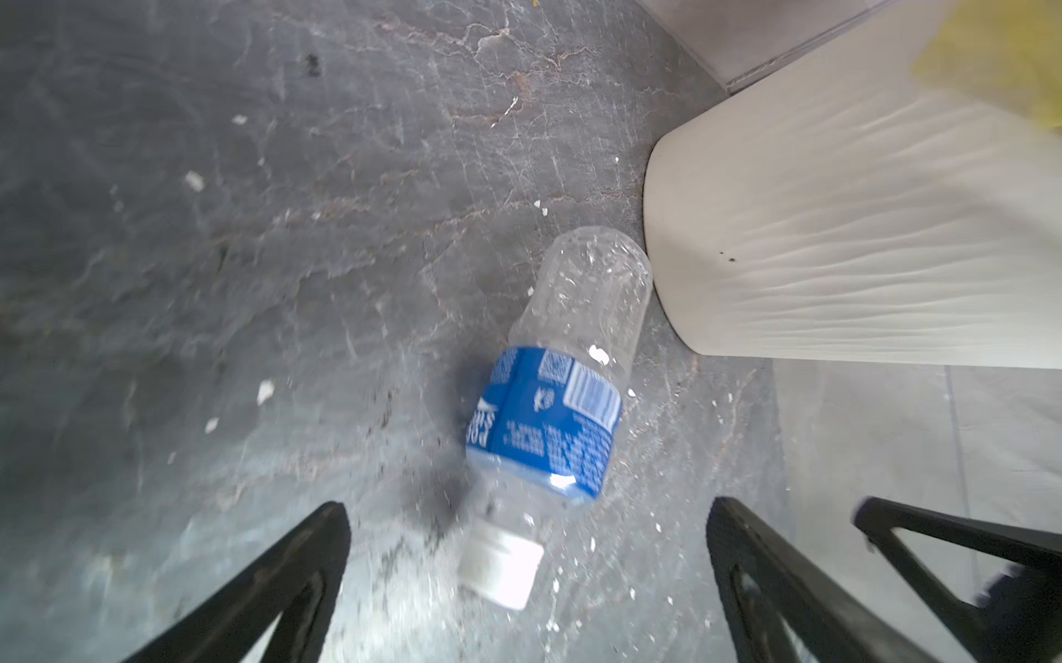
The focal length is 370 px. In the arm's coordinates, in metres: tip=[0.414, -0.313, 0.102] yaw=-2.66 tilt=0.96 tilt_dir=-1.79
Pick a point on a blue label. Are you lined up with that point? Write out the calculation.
Blue label: at (547, 410)
Where the gripper would land if lowered straight down: (387, 477)
Gap right in the image ≈ 0.040 m
Gap up in the image ≈ 0.025 m
Image right, in the arm's axes = (cos(yaw), sin(yaw)) = (cos(-2.66), sin(-2.66)) = (-0.886, -0.463)
Image up, in the arm's axes = (-sin(yaw), cos(yaw)) = (0.463, -0.886)
Move = gap right × image right + gap up × image up = 0.040 × (-0.886, -0.463) + 0.025 × (0.463, -0.886) = (-0.024, -0.041) m
Goal = tip + move = (0.414, -0.313) + (-0.024, -0.041) = (0.390, -0.354) m
Length of the move = √((-0.024)² + (-0.041)²) = 0.048 m
Lined up (within 0.02 m)? 0.048 ≥ 0.02, so no
